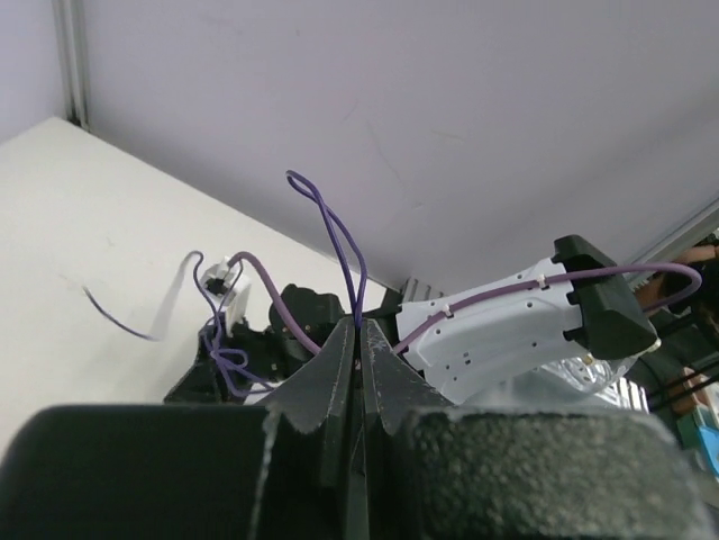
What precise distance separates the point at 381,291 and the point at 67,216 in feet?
1.79

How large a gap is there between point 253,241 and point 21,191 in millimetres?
364

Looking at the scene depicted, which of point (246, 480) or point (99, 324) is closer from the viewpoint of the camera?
point (246, 480)

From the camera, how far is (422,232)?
0.82 metres

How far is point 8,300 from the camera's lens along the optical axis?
0.58m

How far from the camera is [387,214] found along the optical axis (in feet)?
2.67

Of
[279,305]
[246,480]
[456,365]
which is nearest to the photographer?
[246,480]

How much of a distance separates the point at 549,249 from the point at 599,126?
0.733 ft

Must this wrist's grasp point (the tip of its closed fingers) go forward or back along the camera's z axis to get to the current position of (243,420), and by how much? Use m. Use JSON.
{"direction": "back", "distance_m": 0.116}

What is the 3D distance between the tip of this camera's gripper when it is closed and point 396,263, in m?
0.74

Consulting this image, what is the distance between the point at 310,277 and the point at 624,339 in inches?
20.59

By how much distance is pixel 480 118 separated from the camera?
0.65m

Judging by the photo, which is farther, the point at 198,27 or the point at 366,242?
the point at 366,242

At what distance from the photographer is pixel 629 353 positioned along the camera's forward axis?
0.44 metres

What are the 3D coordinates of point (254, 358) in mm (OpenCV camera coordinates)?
(-116, 88, 476)

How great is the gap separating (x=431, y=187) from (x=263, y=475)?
2.439 ft

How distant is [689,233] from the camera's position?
2.169 ft

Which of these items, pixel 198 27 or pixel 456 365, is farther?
pixel 198 27

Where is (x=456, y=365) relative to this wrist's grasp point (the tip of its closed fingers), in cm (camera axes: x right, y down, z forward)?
(10.8, 8.1, 34.5)

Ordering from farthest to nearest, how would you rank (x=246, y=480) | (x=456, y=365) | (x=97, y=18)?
(x=97, y=18) > (x=456, y=365) > (x=246, y=480)

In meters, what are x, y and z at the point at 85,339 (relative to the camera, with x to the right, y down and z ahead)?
(-0.375, 0.084, 0.592)

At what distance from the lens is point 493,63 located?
0.59m

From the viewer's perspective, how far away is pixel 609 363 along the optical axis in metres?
0.91

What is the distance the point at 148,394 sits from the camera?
1.906ft

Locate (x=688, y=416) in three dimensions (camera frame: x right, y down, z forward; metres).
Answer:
(1.518, 0.650, 2.029)

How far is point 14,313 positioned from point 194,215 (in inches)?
12.25

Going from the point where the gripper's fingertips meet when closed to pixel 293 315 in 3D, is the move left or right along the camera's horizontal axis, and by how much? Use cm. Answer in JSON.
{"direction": "left", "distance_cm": 6.4}
